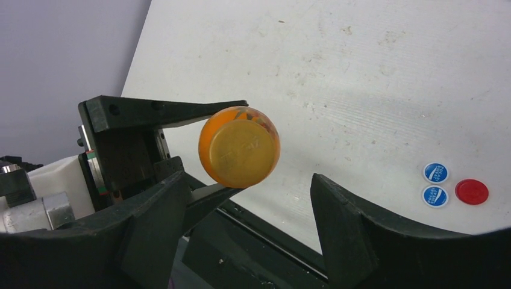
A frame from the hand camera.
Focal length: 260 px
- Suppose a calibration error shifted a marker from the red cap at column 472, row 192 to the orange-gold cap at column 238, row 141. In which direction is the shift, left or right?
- Left
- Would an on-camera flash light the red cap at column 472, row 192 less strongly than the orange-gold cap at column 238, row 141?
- Yes
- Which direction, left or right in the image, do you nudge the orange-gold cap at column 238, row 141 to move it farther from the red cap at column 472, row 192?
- Left
